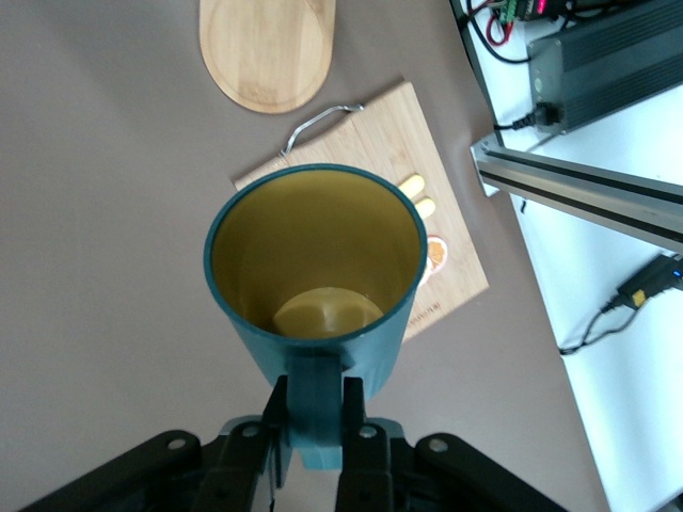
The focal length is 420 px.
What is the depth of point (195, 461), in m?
0.109
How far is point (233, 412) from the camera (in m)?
0.601
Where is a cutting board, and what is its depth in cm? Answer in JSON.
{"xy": [267, 48], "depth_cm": 43.2}
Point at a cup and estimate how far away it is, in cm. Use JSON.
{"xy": [316, 250], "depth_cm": 19.2}
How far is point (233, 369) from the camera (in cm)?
57.4
